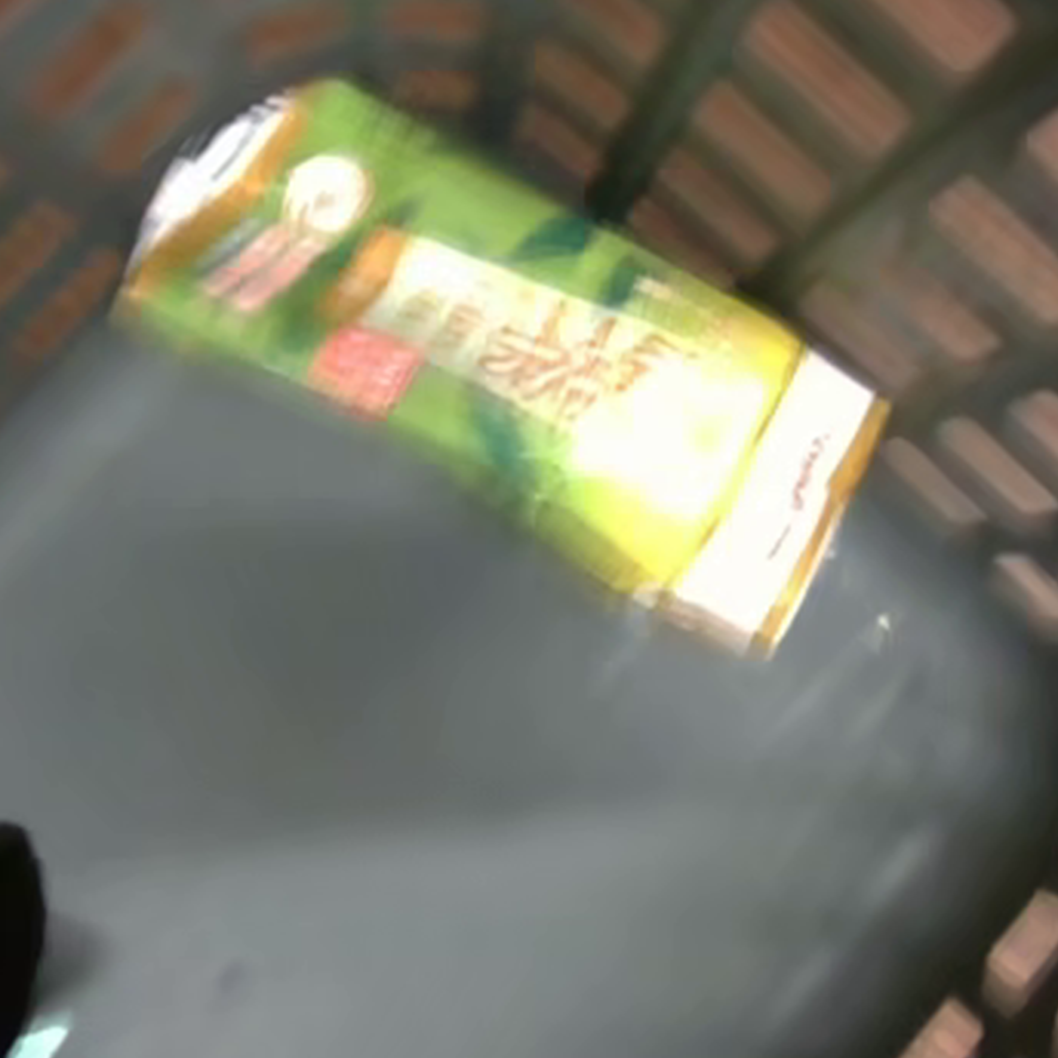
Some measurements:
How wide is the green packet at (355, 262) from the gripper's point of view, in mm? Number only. 54
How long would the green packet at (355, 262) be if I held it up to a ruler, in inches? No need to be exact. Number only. 6
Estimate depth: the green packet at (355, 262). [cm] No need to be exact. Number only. 19
